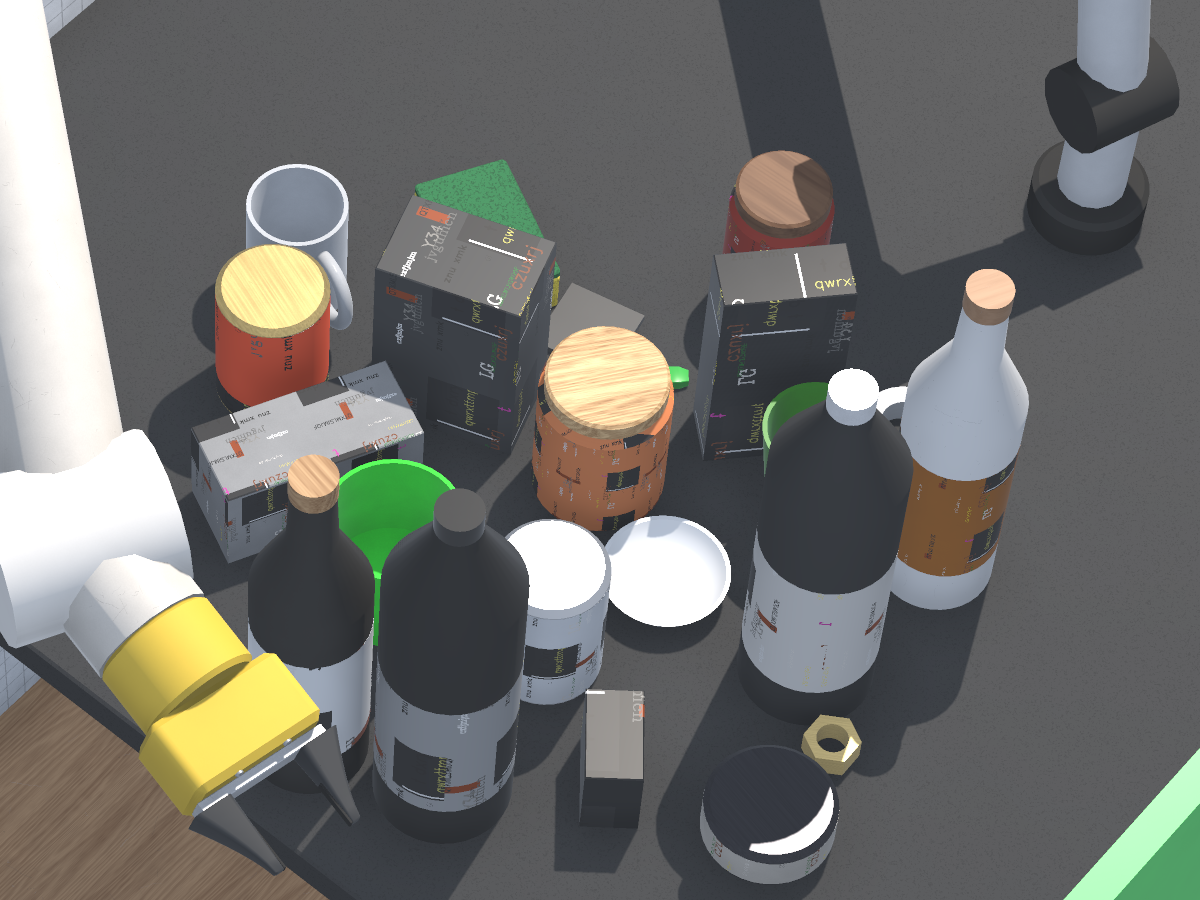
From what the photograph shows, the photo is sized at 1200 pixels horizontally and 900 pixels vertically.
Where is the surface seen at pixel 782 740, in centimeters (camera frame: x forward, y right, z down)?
(319.8, 11.6, 18.4)

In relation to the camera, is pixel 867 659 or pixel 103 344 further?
pixel 867 659

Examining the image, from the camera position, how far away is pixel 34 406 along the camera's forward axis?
2756 mm

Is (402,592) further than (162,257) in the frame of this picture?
No

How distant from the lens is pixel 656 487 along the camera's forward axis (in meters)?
3.27

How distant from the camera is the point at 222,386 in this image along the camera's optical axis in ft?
10.82

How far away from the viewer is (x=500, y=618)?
2952 millimetres

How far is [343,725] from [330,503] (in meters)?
0.22

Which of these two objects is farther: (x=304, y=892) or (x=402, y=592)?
(x=304, y=892)

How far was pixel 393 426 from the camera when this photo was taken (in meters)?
3.23

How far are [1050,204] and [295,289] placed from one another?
1.740ft

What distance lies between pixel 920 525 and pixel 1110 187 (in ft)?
1.09

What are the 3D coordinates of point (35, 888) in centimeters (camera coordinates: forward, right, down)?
(399.8, -44.7, 34.7)

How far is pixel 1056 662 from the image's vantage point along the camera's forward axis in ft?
10.64

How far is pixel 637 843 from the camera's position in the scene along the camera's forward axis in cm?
315.0

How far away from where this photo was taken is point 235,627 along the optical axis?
3.22 meters

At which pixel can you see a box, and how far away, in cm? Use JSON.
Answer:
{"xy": [288, 431], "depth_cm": 321.9}

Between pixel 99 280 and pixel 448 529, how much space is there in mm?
551
